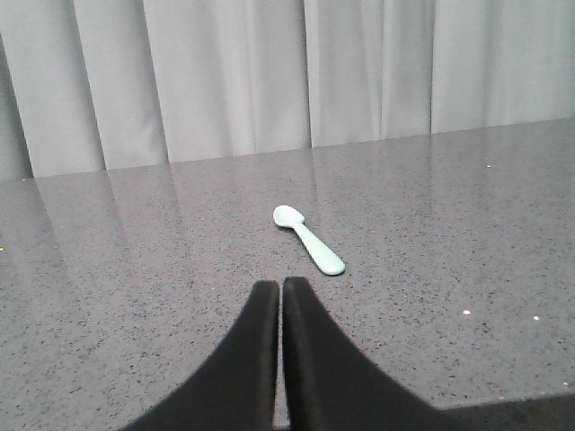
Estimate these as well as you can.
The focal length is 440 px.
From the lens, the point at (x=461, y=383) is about two hundred sixty millimetres away.
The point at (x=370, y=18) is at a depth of seven hundred ninety-four millimetres.
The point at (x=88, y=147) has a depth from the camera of eight hundred thirty-nine millimetres.
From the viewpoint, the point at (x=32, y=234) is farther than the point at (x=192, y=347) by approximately two hundred fifty millimetres.
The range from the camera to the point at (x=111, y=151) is eight hundred thirty-nine millimetres.
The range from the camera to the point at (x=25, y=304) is four hundred one millimetres.
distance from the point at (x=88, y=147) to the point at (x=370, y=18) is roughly five hundred sixty-four millimetres
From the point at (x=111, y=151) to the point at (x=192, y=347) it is six hundred seven millimetres.
